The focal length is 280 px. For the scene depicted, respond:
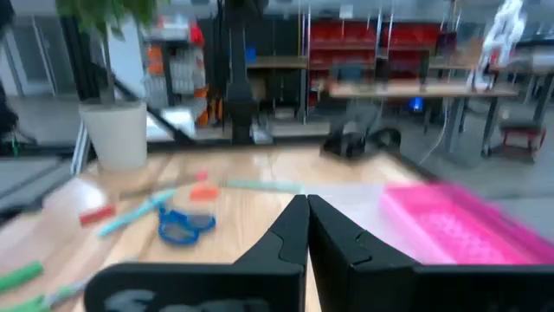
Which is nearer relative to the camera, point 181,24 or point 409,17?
point 181,24

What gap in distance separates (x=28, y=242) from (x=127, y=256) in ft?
0.511

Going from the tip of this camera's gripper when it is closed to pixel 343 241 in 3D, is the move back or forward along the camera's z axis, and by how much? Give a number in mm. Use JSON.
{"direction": "back", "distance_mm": 41}

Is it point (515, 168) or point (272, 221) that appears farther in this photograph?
point (515, 168)

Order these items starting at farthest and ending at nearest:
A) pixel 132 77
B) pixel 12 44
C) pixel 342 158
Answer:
1. pixel 12 44
2. pixel 132 77
3. pixel 342 158

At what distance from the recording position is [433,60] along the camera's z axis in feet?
14.123

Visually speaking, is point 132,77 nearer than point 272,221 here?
No

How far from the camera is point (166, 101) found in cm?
270.5

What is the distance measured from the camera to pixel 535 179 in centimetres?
251.6

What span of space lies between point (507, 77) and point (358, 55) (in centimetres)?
204.7

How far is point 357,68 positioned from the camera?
3.477m

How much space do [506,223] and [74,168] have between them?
2.630 feet

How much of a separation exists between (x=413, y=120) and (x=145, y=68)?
13.117ft

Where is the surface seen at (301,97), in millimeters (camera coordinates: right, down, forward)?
(362, -927, 4328)

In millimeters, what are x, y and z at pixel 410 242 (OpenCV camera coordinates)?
(167, 107, 351)

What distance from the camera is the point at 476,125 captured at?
3.690 meters

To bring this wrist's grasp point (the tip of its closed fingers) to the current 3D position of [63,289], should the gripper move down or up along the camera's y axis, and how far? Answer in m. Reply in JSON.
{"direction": "down", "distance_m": 0.122}

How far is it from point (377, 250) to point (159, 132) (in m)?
0.851

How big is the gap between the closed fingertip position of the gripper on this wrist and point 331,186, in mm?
442

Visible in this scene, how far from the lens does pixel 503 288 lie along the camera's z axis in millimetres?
35

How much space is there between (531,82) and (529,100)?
21.3 centimetres

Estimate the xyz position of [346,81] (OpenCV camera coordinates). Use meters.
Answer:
(0.856, -0.956, 3.496)

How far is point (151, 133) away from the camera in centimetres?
80.9

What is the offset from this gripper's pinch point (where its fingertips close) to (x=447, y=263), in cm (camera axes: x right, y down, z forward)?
(16.3, 9.0, 17.6)

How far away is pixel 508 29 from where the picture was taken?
2.723 meters

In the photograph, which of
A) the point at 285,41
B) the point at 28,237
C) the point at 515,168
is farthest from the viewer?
the point at 285,41

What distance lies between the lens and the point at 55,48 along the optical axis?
4.584 metres
